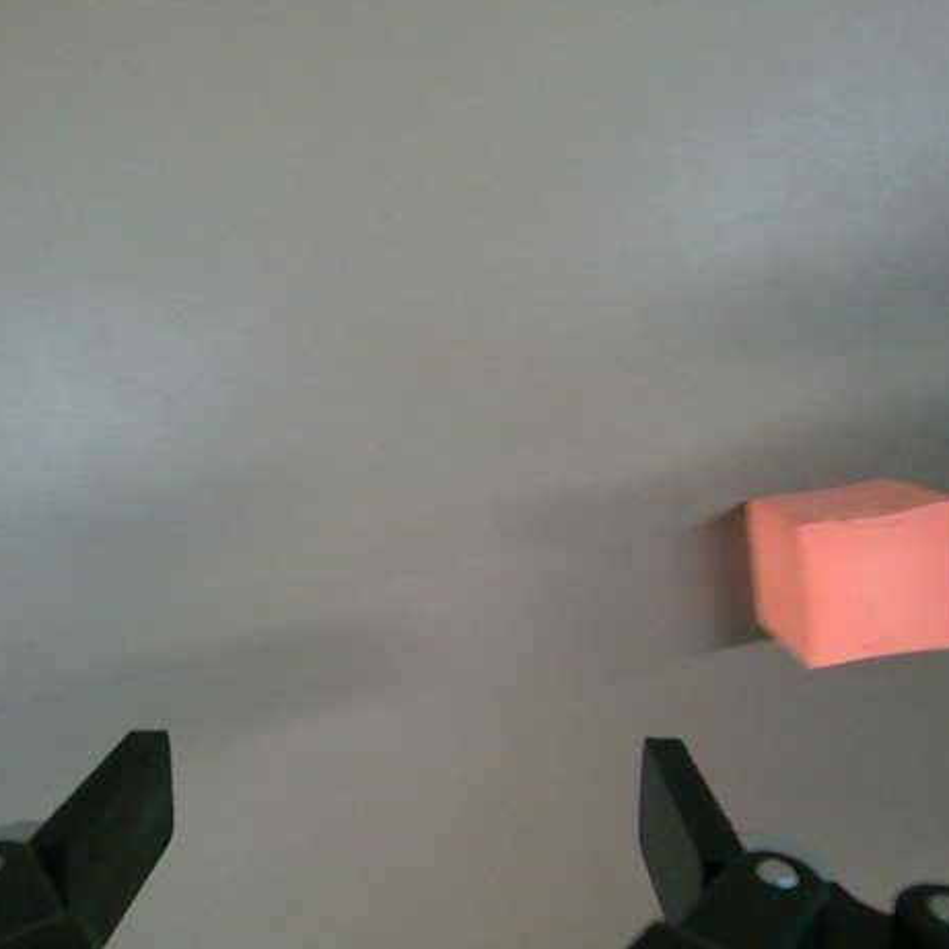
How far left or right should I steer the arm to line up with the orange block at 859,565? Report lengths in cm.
Approximately 16.5 centimetres right.

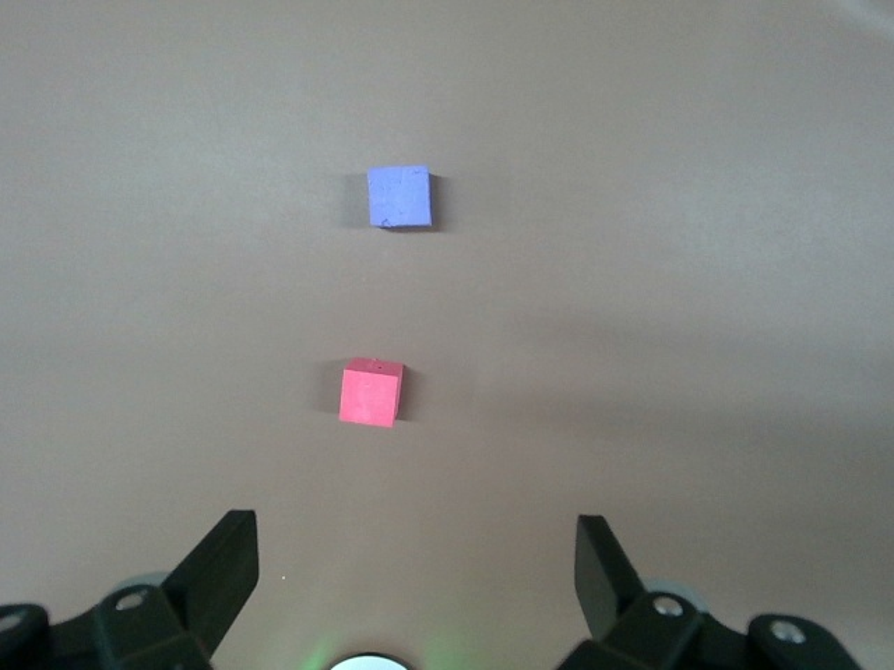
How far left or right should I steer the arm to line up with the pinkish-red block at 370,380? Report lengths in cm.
Approximately 7.8 centimetres left.

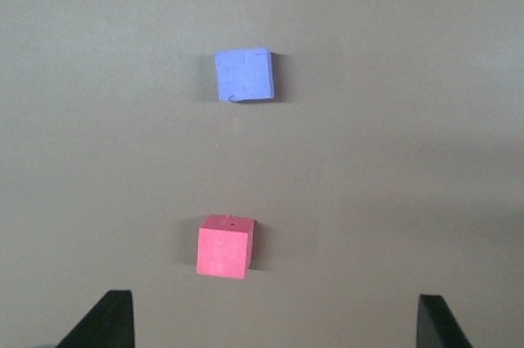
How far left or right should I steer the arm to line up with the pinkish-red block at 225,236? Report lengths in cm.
Approximately 8.8 centimetres left.

